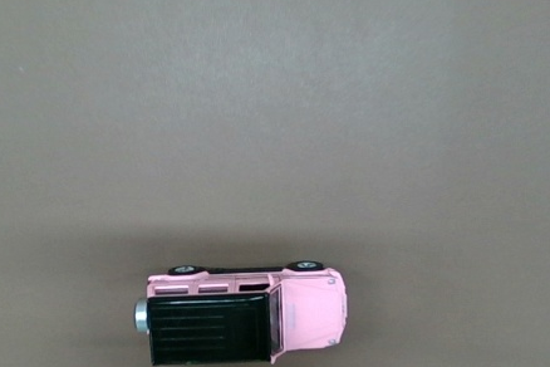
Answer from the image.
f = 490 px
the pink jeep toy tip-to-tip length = 13.0 centimeters
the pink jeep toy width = 5.8 centimeters
